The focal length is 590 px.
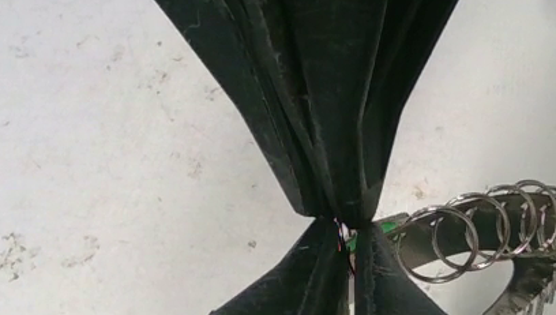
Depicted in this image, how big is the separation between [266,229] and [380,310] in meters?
0.29

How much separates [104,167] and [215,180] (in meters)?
0.09

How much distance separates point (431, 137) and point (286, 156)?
292 millimetres

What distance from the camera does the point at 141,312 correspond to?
362 mm

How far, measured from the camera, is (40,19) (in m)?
0.57

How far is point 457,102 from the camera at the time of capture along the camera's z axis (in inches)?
15.98

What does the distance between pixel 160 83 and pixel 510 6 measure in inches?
11.28

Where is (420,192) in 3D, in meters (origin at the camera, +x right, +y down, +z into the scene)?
(0.091, 0.023, 0.368)

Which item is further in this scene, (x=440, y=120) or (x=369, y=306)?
(x=440, y=120)

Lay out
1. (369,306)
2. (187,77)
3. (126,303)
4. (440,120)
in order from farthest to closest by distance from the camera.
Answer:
(187,77) → (440,120) → (126,303) → (369,306)

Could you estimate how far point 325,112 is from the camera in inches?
4.12

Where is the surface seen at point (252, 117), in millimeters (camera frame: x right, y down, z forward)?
(-4, -7, 114)

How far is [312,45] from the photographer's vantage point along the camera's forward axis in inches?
3.68

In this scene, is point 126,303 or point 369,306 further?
point 126,303

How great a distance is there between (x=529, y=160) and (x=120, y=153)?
0.939 ft

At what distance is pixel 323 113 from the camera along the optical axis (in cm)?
10.5

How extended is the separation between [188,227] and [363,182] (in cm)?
28.3

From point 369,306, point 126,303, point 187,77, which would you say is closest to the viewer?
point 369,306

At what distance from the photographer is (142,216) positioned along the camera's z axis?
1.334 feet

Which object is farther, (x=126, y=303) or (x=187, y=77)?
(x=187, y=77)

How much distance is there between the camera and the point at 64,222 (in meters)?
0.42

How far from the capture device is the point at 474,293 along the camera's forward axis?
318 millimetres

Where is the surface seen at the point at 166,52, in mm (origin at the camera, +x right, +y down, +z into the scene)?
(-89, -86, 506)
